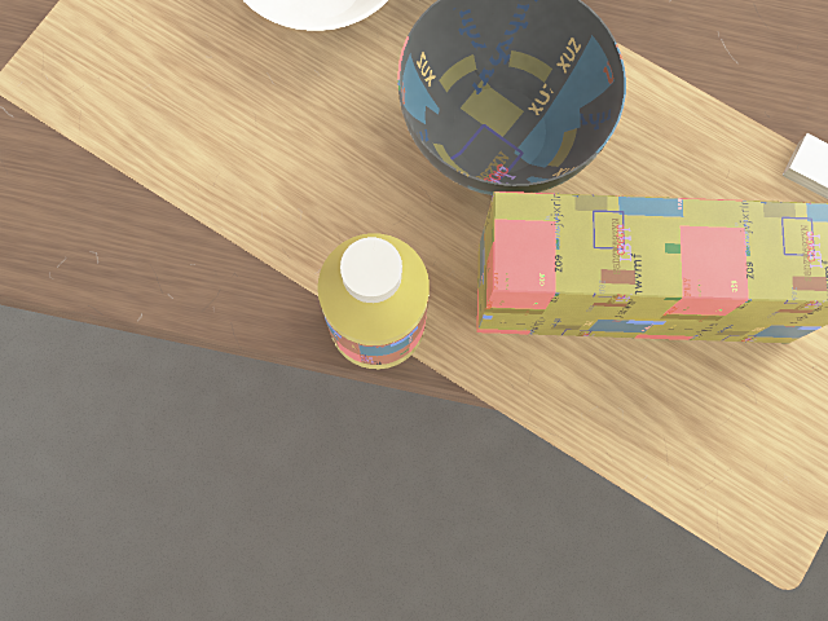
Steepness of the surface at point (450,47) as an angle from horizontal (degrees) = 60
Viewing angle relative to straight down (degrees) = 14
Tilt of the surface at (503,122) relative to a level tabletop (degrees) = 0
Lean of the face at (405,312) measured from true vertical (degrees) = 34
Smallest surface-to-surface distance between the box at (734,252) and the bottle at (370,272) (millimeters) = 32
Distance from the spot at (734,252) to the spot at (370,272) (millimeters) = 188
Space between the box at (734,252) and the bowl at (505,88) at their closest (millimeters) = 14
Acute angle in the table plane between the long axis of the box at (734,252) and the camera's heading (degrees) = 88
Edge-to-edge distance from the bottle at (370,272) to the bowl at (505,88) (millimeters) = 54
